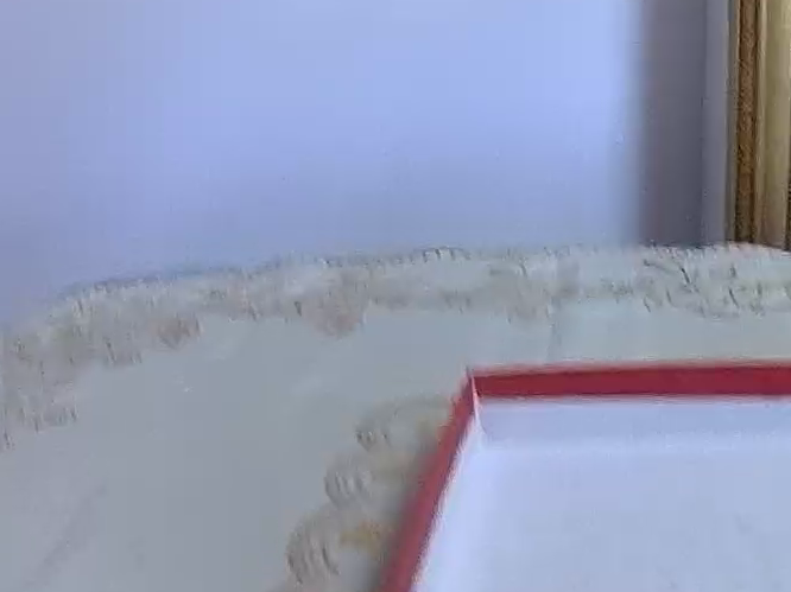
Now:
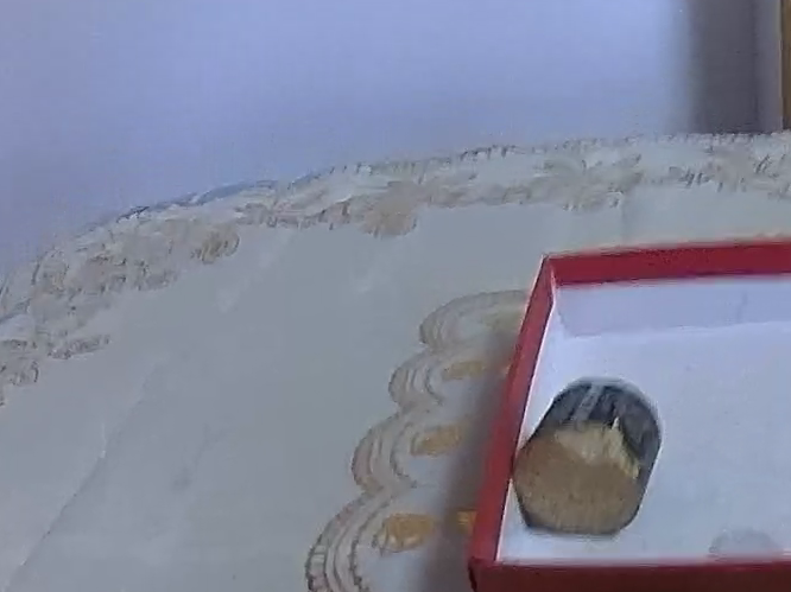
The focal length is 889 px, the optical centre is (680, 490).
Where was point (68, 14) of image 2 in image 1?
[52, 80]
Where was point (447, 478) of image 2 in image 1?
[366, 570]
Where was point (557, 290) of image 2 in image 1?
[479, 403]
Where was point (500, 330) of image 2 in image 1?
[426, 436]
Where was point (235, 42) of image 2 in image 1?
[208, 123]
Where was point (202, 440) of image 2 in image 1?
[157, 519]
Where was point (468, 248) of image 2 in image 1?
[408, 352]
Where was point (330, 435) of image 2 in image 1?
[271, 524]
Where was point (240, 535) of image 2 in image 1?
out of view
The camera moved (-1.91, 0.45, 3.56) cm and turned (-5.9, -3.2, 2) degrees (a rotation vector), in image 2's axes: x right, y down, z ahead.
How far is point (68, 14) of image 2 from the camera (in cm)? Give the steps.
In image 1: (52, 80)
Lens distortion: too large to triangulate
Depth by eye ≈ 68.4 cm
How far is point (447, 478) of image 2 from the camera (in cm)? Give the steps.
In image 1: (366, 570)
Lens distortion: too large to triangulate
Depth by eye ≈ 26.4 cm
